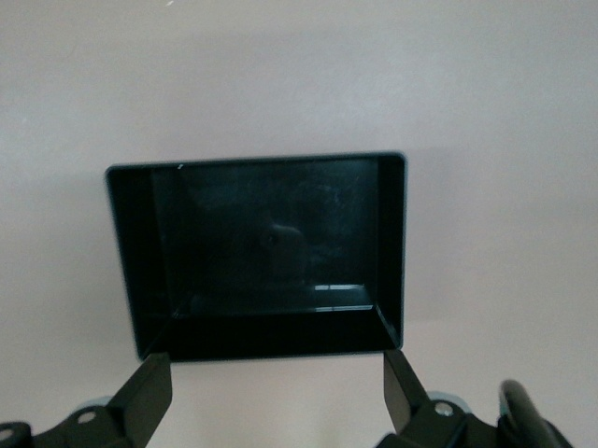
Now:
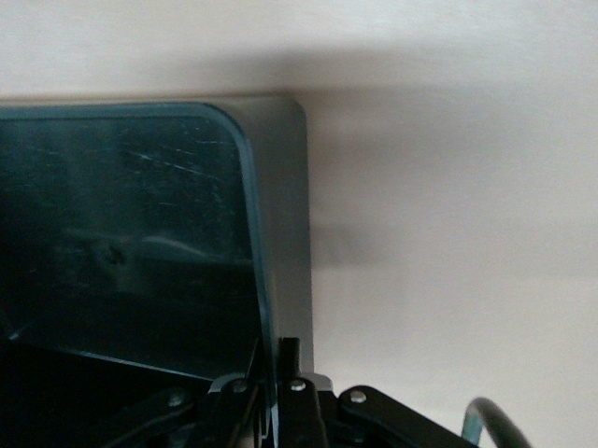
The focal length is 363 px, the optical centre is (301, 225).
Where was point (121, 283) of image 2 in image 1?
[260, 265]
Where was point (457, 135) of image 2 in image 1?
[432, 169]
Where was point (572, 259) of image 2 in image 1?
[487, 221]
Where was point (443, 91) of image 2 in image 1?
[424, 151]
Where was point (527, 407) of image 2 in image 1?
[484, 309]
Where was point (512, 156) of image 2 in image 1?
[455, 176]
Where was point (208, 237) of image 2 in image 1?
[317, 229]
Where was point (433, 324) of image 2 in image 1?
[432, 265]
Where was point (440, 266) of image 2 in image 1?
[432, 232]
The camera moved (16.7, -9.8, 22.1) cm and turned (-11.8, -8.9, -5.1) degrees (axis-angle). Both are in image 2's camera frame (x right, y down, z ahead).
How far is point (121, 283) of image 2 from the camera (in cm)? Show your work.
Same point in image 1: (260, 265)
Lens distortion: small
Corrected for the turn = (260, 265) rotated by (11.8, 8.9, 5.1) degrees = (317, 189)
Disparity in x = 317 − 121 = 196 px
Pixels from centre = 317 − 301 = 16 px
Depth = (focal length × move right − pixels from centre × move ahead) / disparity = (363 × 16.7 − 16 × 22.1) / 196 = (6062.1 − 353.6) / 196 = 5708.5 / 196 = 29.1 cm
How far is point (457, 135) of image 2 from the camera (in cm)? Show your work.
Same point in image 1: (432, 169)
Lens distortion: small
Corrected for the turn = (432, 169) rotated by (11.8, 8.9, 5.1) degrees = (519, 98)
Disparity in x = 519 − 457 = 62 px
Pixels from centre = 519 − 301 = 218 px
Depth = (focal length × move right − pixels from centre × move ahead) / disparity = (363 × 16.7 − 218 × 22.1) / 62 = (6062.1 − 4817.8) / 62 = 1244.3 / 62 = 20.1 cm
